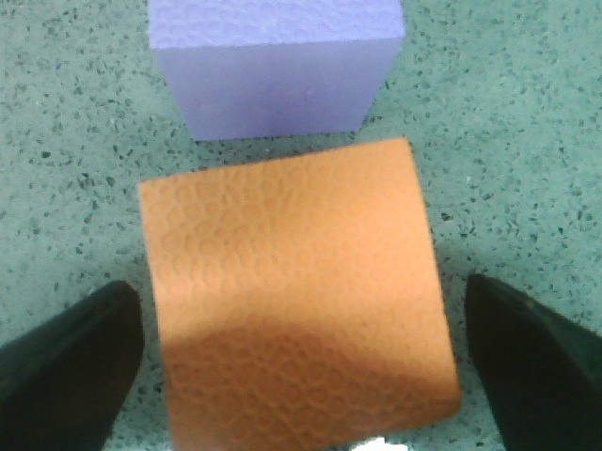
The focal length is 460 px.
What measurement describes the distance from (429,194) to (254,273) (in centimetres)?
9.1

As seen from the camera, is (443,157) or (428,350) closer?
(428,350)

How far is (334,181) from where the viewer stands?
10.0 centimetres

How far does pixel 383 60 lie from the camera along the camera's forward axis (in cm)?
11.9

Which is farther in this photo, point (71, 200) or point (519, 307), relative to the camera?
point (71, 200)

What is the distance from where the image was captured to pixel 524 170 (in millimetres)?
168

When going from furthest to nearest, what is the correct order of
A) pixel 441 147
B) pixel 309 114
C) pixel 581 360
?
pixel 441 147, pixel 309 114, pixel 581 360

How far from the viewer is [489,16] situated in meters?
0.18

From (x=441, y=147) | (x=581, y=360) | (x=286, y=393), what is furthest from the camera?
(x=441, y=147)

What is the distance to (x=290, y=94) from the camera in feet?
0.43

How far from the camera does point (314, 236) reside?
97 millimetres

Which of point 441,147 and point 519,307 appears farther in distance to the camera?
point 441,147

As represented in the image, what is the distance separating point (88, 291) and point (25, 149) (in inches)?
2.14

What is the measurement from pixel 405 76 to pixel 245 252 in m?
0.11

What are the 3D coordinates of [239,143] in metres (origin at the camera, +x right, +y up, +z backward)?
(-0.022, 0.022, -0.164)

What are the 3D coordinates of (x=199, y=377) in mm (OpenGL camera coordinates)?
(-20, -33, -90)

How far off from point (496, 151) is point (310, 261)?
0.10 meters

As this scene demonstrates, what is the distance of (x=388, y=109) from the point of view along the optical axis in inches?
6.71

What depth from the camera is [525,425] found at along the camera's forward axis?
0.08 m

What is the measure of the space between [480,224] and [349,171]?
82 millimetres

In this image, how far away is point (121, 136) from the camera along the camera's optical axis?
0.533 feet

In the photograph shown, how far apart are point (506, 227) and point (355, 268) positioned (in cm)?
9.0

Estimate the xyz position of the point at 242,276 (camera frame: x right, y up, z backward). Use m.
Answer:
(-0.012, -0.015, -0.094)
